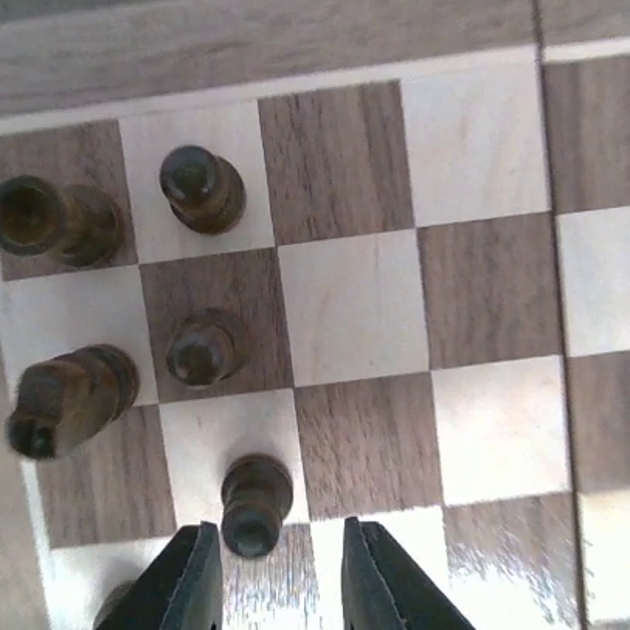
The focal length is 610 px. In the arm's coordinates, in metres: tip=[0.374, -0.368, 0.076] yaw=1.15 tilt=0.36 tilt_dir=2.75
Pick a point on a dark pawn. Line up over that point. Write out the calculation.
Dark pawn: pixel (202, 185)
Spot straight below the gripper: (284, 517)
Gap right in the image: about -0.012 m
Gap up in the image: about 0.059 m
Image right, in the arm's axes = (cos(yaw), sin(yaw)) = (cos(1.15), sin(1.15)) = (0.408, 0.913)
Image up, in the arm's axes = (-sin(yaw), cos(yaw)) = (-0.913, 0.408)
Move = gap right * image right + gap up * image up = -0.012 * (0.408, 0.913) + 0.059 * (-0.913, 0.408) = (-0.059, 0.013) m
New position = tip + move = (0.374, -0.368) + (-0.059, 0.013) = (0.315, -0.355) m
Distance to move = sqrt((-0.059)^2 + 0.013^2) = 0.060 m
Already lined up (within 0.02 m)? 0.060 >= 0.02, so no
